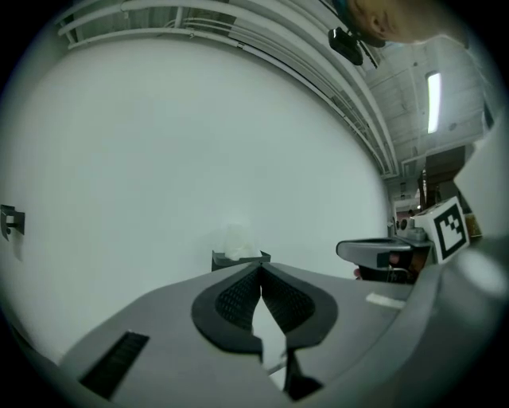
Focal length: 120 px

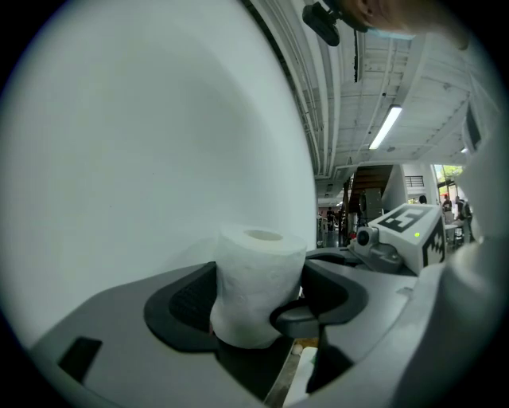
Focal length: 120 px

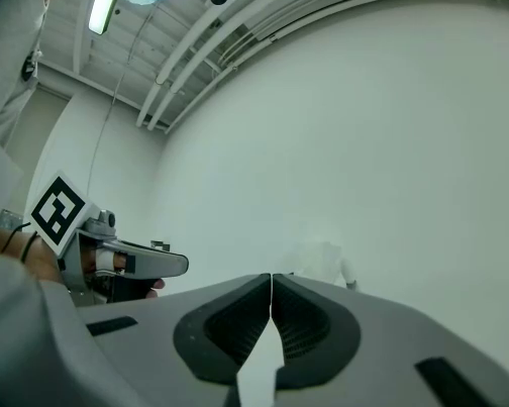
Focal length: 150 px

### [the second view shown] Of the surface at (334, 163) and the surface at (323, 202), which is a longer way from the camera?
the surface at (323, 202)

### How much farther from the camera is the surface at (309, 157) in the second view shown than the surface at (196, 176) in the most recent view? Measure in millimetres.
909 millimeters

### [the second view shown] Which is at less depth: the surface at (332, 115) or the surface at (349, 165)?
the surface at (332, 115)

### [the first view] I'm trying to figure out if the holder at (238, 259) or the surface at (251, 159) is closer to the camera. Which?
the holder at (238, 259)

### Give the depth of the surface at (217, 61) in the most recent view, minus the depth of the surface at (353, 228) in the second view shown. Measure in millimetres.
-2241 millimeters

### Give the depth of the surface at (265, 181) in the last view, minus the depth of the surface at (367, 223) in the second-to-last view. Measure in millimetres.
-1898 millimeters

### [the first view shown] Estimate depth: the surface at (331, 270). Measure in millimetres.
654 millimeters

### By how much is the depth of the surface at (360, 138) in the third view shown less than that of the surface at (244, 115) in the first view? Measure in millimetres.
137 millimeters

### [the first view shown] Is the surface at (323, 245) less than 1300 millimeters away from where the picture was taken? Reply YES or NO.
YES

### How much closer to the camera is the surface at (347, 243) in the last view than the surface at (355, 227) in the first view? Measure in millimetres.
583 millimeters

